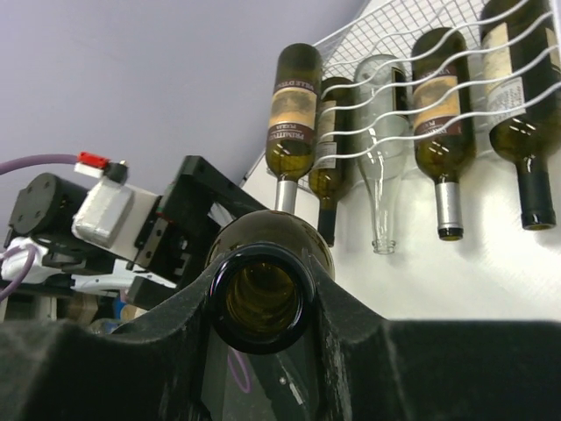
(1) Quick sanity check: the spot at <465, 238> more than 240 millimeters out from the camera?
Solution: Yes.
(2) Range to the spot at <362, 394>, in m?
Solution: 0.044 meters.
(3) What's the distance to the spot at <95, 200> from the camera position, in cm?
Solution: 24.3 centimeters.
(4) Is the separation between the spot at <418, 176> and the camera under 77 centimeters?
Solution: Yes.
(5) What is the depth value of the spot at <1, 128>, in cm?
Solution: 59.4 centimeters.
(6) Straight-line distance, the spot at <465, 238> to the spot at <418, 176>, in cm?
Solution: 11.7 centimeters.
